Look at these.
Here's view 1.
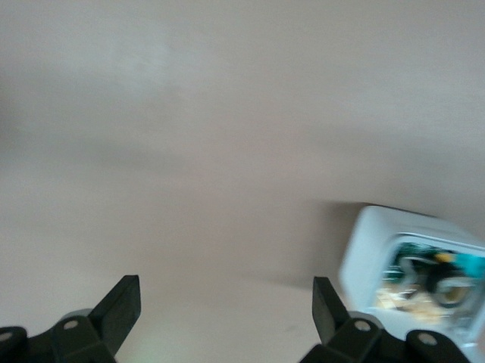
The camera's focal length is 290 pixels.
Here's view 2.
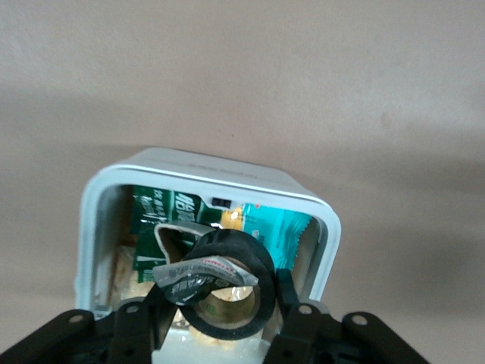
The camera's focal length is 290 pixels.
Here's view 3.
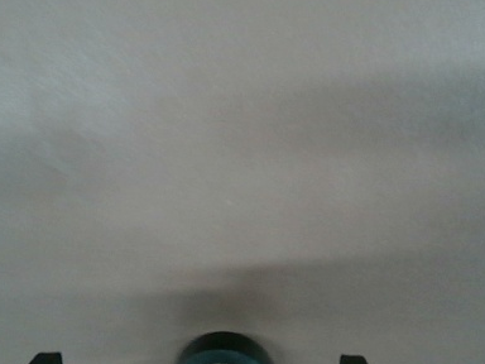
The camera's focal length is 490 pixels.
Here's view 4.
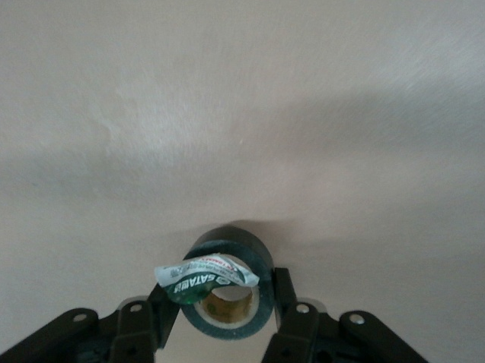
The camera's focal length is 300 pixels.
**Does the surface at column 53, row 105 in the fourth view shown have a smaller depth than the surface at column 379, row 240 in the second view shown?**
yes

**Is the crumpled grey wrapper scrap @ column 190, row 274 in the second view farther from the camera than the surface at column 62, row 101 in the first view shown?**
no

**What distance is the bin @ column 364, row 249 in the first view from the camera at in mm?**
approx. 402 millimeters

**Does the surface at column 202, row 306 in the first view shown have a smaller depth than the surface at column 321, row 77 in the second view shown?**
no

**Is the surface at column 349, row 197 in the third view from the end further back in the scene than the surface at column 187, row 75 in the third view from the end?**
yes

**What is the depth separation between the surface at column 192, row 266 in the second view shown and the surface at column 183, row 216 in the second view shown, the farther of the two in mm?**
approx. 50 millimeters

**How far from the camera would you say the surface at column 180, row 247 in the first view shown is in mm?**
approx. 501 millimeters

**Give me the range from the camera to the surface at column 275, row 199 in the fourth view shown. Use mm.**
approx. 161 millimeters

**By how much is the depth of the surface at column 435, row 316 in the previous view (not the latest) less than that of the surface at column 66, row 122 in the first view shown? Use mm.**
228 millimeters

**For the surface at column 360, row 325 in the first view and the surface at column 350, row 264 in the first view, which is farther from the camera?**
the surface at column 350, row 264 in the first view

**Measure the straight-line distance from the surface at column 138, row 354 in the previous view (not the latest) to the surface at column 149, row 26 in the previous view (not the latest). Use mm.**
approx. 154 millimeters

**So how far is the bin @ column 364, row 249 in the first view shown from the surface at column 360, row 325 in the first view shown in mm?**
approx. 325 millimeters

